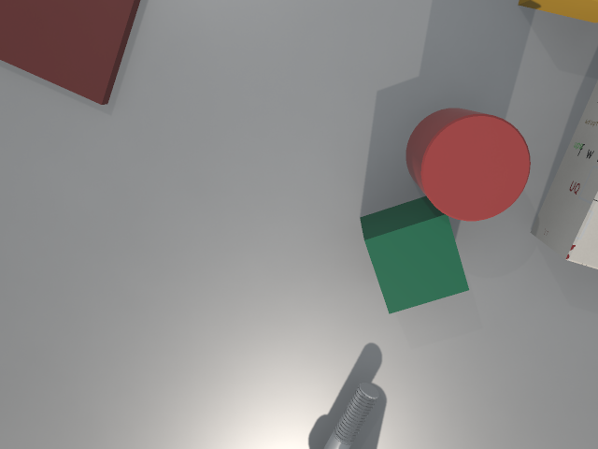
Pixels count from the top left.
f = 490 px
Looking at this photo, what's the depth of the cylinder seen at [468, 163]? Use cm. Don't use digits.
eighteen centimetres
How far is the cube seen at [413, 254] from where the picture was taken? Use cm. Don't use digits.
twenty centimetres
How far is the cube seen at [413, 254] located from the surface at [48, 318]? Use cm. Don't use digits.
nineteen centimetres
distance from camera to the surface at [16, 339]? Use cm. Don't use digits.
twenty-seven centimetres
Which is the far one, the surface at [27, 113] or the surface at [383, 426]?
the surface at [383, 426]
